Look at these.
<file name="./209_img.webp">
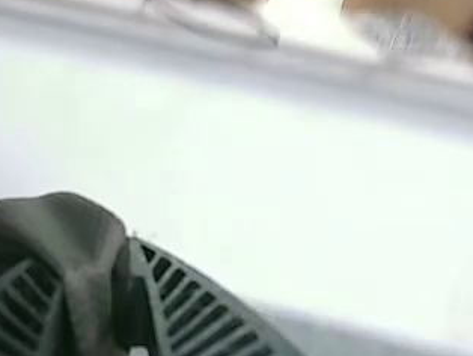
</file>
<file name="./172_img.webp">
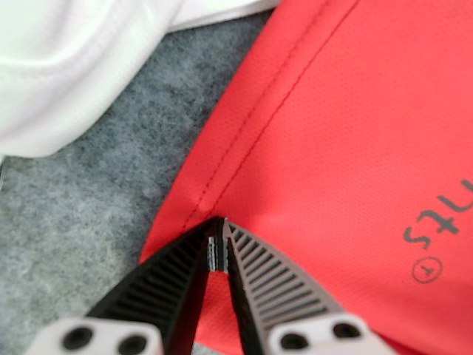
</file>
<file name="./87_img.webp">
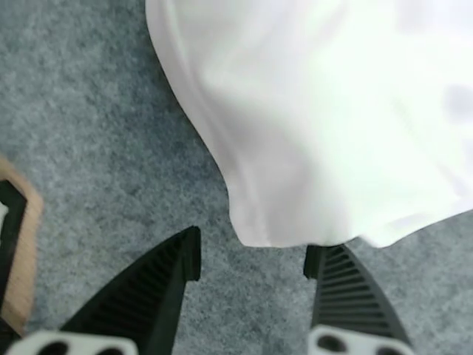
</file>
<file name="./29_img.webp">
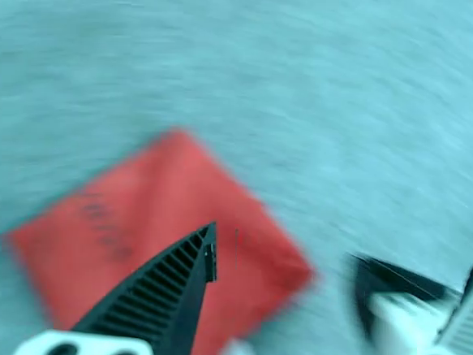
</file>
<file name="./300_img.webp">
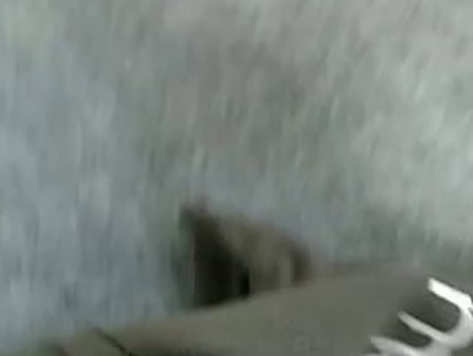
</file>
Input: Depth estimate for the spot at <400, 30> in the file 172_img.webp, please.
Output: 4.8 in
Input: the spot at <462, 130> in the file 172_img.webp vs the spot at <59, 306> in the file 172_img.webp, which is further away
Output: the spot at <59, 306> in the file 172_img.webp
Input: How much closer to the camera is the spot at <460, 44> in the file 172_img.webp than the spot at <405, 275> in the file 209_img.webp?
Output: 17.2 in
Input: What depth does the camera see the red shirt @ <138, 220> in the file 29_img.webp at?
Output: 9.5 in
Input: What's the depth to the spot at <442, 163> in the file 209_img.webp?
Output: 20.1 in
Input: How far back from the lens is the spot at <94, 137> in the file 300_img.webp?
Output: 8.1 in
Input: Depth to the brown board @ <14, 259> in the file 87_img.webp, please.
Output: 6.0 in
